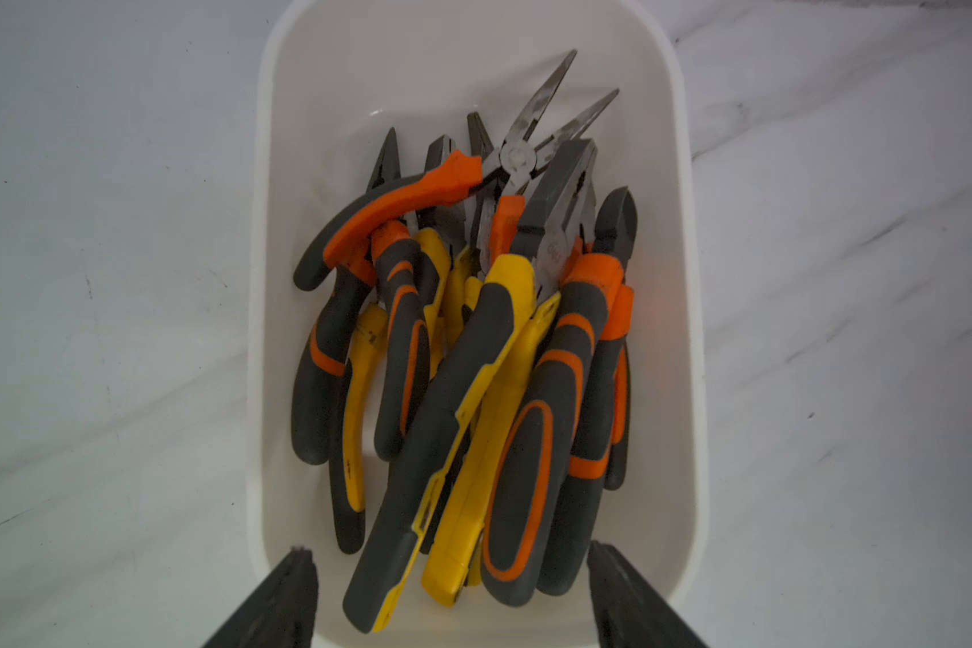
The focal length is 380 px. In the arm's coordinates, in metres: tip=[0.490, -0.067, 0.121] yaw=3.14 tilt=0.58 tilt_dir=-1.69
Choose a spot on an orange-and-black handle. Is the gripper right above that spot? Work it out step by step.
Orange-and-black handle: pixel (532, 470)
Spot straight below the gripper: (434, 519)
Error right in the image ≈ 0.031 m
Error up in the image ≈ 0.015 m
Image right, in the arm's axes = (cos(yaw), sin(yaw)) = (cos(3.14), sin(3.14)) = (-1.000, 0.002)
Image up, in the arm's axes = (-sin(yaw), cos(yaw)) = (-0.002, -1.000)
Move = error right × image right + error up × image up = 0.031 × (-1.000, 0.002) + 0.015 × (-0.002, -1.000) = (-0.031, -0.015) m
New position = tip + move = (0.490, -0.067) + (-0.031, -0.015) = (0.459, -0.082) m
Distance to move = √((-0.031)² + (-0.015)²) = 0.034 m
Lined up (within 0.02 m)? 0.034 ≥ 0.02, so no
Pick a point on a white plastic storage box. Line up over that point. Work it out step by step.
White plastic storage box: pixel (367, 65)
Spot straight below the gripper: (434, 519)
Error right in the image ≈ -0.029 m
Error up in the image ≈ 0.183 m
Image right, in the arm's axes = (cos(yaw), sin(yaw)) = (cos(3.14), sin(3.14)) = (-1.000, 0.002)
Image up, in the arm's axes = (-sin(yaw), cos(yaw)) = (-0.002, -1.000)
Move = error right × image right + error up × image up = -0.029 × (-1.000, 0.002) + 0.183 × (-0.002, -1.000) = (0.029, -0.183) m
New position = tip + move = (0.490, -0.067) + (0.029, -0.183) = (0.519, -0.250) m
Distance to move = √(0.029² + (-0.183)²) = 0.185 m
Lined up already (within 0.02 m)? 0.185 ≥ 0.02, so no
